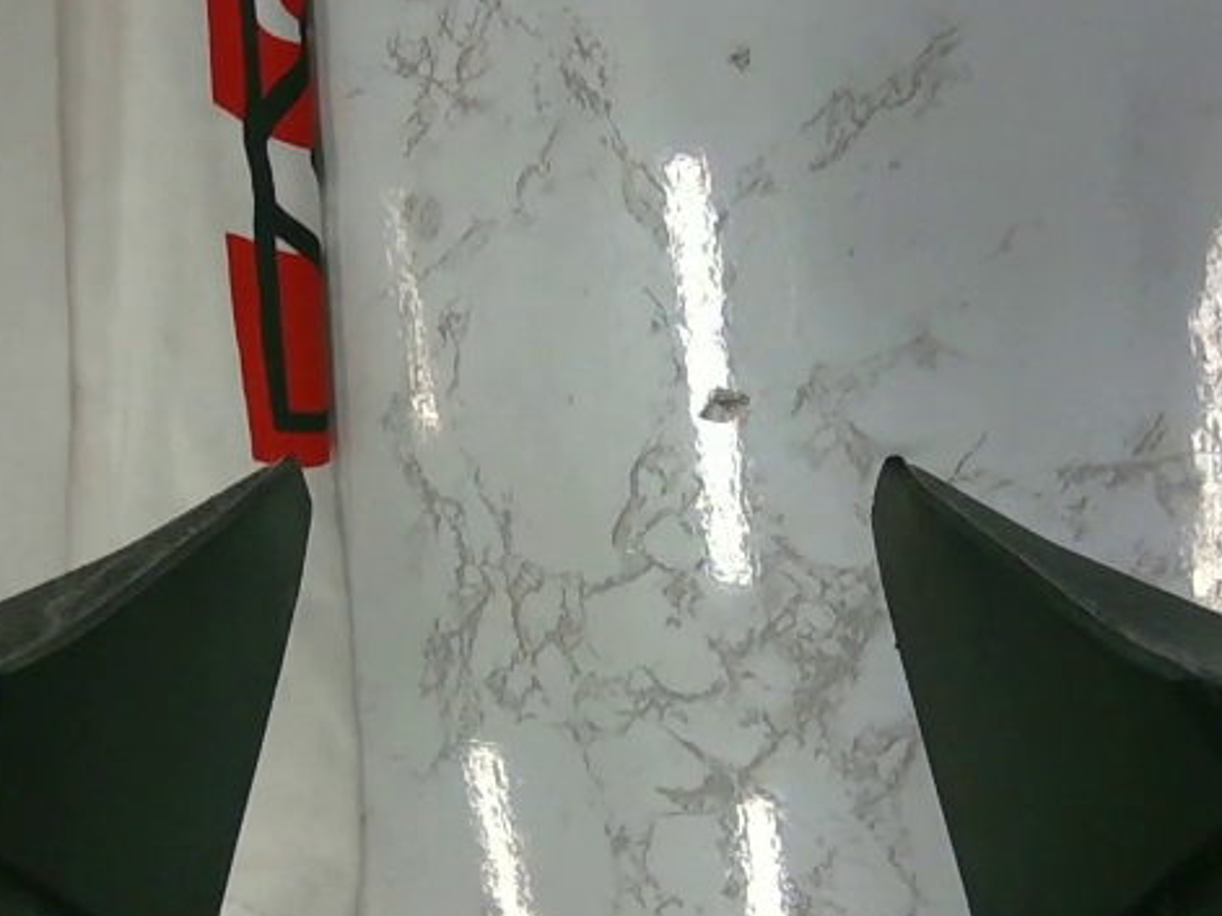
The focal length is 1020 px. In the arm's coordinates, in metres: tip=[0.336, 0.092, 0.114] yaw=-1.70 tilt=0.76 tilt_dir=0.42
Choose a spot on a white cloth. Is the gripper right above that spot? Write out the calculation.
White cloth: pixel (19, 374)
Going straight down, the gripper lands at: (780, 345)
Gap right in the image ≈ -0.283 m
Gap up in the image ≈ -0.039 m
Image right, in the arm's axes = (cos(yaw), sin(yaw)) = (cos(-1.70), sin(-1.70)) = (-0.129, -0.992)
Image up, in the arm's axes = (-sin(yaw), cos(yaw)) = (0.992, -0.129)
Move = gap right * image right + gap up * image up = -0.283 * (-0.129, -0.992) + (-0.039) * (0.992, -0.129) = (-0.002, 0.286) m
Goal = tip + move = (0.336, 0.092) + (-0.002, 0.286) = (0.334, 0.378) m
Length of the move = sqrt((-0.002)^2 + 0.286^2) = 0.286 m
Lined up (within 0.02 m)? 0.286 >= 0.02, so no
